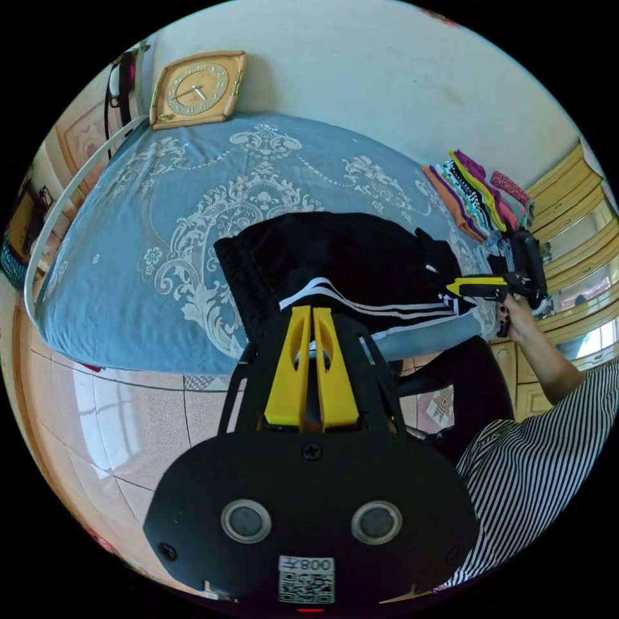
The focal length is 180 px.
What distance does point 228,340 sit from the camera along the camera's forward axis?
0.505m

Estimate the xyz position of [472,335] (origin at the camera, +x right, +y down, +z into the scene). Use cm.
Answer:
(101.7, 12.6, 87.0)

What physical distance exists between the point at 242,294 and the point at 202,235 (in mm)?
326

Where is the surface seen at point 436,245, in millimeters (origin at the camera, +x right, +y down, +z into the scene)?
(670, -376, 798)

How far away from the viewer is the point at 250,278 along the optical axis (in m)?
0.496

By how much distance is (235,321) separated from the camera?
0.521 meters

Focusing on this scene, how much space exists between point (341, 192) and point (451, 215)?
3.991 ft

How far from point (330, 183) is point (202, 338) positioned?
945 mm

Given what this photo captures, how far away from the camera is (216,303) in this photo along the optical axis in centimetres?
52.2

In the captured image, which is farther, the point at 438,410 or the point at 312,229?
the point at 438,410

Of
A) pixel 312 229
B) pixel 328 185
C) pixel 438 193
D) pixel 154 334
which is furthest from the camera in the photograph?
pixel 438 193

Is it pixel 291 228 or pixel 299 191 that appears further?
pixel 299 191

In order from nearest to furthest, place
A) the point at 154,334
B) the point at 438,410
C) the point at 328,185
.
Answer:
the point at 154,334 → the point at 328,185 → the point at 438,410

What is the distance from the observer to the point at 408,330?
2.326ft

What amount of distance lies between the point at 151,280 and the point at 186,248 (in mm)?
170

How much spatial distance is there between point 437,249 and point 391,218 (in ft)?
1.011

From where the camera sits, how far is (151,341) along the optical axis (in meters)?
0.435

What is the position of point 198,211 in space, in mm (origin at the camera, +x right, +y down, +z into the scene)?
(-460, -421, 582)

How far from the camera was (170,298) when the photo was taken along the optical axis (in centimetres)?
48.2

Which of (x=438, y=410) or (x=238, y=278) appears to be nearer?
(x=238, y=278)

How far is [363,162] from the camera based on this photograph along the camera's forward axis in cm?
99.3

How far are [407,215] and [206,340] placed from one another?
1.249 m

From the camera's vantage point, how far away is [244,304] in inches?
19.06
